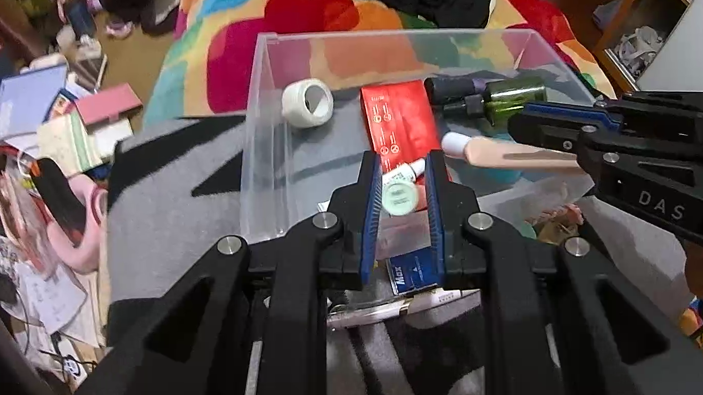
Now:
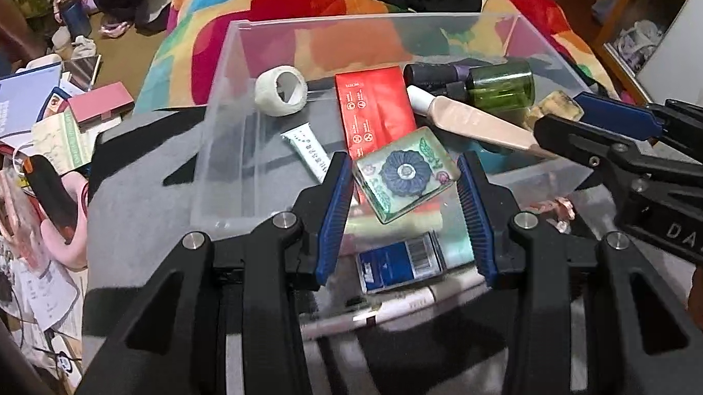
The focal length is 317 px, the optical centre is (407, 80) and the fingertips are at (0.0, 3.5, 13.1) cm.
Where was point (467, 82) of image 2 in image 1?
[484, 96]
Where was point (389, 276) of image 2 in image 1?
[419, 279]
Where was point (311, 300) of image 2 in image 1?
[344, 300]
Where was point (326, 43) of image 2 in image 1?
[349, 56]
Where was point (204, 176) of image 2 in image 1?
[247, 185]
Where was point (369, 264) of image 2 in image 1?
[400, 267]
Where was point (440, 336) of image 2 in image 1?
[465, 332]
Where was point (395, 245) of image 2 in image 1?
[424, 249]
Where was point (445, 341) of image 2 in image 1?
[469, 337]
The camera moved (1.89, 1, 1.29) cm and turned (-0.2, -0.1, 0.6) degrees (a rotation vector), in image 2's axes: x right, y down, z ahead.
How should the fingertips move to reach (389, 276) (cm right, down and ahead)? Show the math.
Match in image 1: (419, 279)
Lens distortion: too large to triangulate
Depth: about 15.4 cm
Right of the camera: about -1.0 cm
Down from the camera: about 11.1 cm
Offset = (right, down, depth) - fingertips = (-1.0, 11.1, 15.4) - (0.0, 3.5, 13.1) = (-1.0, 7.6, 2.3) cm
Between the fingers? no
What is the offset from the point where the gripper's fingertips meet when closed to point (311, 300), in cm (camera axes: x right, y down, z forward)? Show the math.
Match in image 1: (344, 300)
Lens distortion: too large to triangulate
Depth: about 14.6 cm
Right of the camera: about -5.6 cm
Down from the camera: about 12.8 cm
Offset = (right, down, depth) - fingertips = (-5.6, 12.8, 14.6) - (0.0, 3.5, 13.1) = (-5.6, 9.3, 1.5) cm
Between the fingers? no
